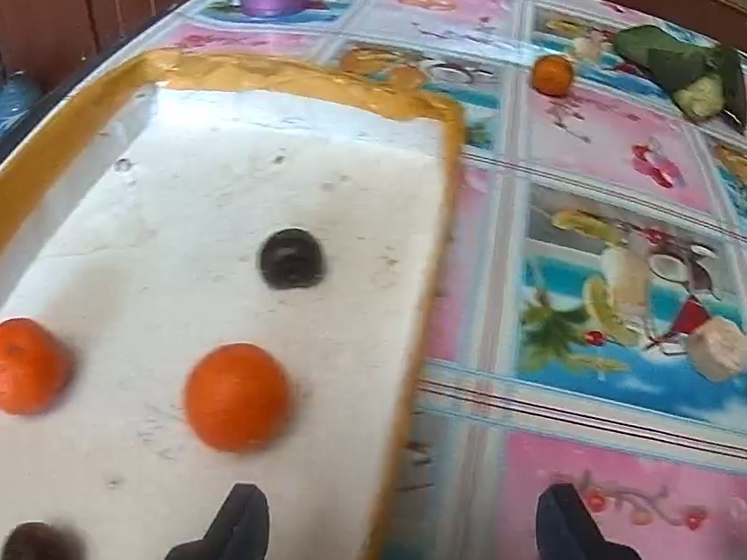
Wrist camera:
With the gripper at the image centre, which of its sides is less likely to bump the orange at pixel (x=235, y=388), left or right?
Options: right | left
right

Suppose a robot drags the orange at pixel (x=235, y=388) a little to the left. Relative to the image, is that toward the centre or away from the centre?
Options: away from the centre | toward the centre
away from the centre

